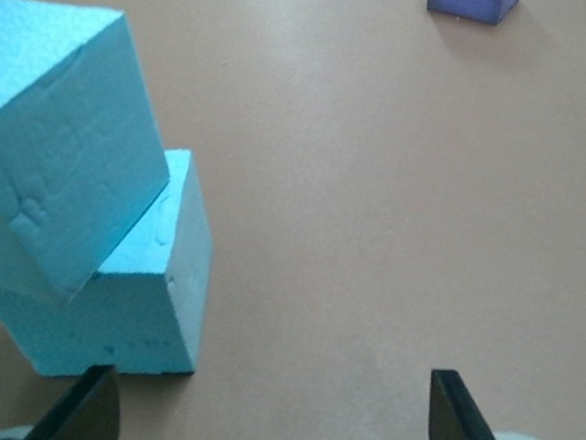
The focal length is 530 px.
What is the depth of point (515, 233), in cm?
25.2
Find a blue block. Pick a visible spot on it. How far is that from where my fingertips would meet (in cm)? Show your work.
Where the fingertips would meet: pixel (279, 380), depth ≈ 16.4 cm
Blue block: pixel (17, 144), depth ≈ 12.3 cm
Ahead = object depth - fingertip depth = 12.3 - 16.4 = -4.1 cm
Right of the fingertips ≈ -5.8 cm
Down from the fingertips ≈ -7.0 cm
Straight-line distance = √(ahead² + right² + down²) = √((-4.1)² + (-5.8)² + (-7.0)²) = 10.0 cm
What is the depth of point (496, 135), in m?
0.310
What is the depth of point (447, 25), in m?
0.416
